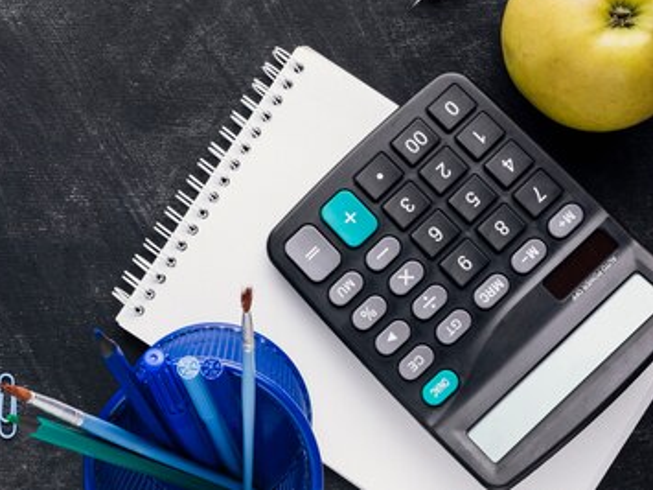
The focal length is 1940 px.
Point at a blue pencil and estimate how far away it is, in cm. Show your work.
Location: (131, 387)
Edges: (96, 328), (166, 446)
Apparent size = √((166 − 96)² + (446 − 328)²) = 137 px
True size ≈ 5.2 cm
Distance from the camera = focal length × true size ÷ apparent size = 1940 × 5.2 ÷ 137 = 73.6 cm
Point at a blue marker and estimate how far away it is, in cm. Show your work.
Location: (175, 408)
Edges: (146, 352), (208, 465)
Apparent size = √((208 − 146)² + (465 − 352)²) = 129 px
True size ≈ 4.9 cm
Distance from the camera = focal length × true size ÷ apparent size = 1940 × 4.9 ÷ 129 = 73.7 cm
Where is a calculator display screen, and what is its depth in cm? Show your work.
Location: (567, 367)
Edges: (481, 448), (652, 284)
Apparent size = √((652 − 481)² + (448 − 284)²) = 237 px
True size ≈ 9.8 cm
Distance from the camera = focal length × true size ÷ apparent size = 1940 × 9.8 ÷ 237 = 80.2 cm
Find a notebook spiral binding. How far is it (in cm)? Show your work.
Location: (201, 188)
Edges: (126, 304), (289, 54)
Apparent size = √((289 − 126)² + (304 − 54)²) = 298 px
True size ≈ 12.9 cm
Distance from the camera = focal length × true size ÷ apparent size = 1940 × 12.9 ÷ 298 = 84.0 cm
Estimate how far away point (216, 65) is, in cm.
84.7
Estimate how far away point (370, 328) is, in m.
0.807
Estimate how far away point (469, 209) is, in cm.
80.8
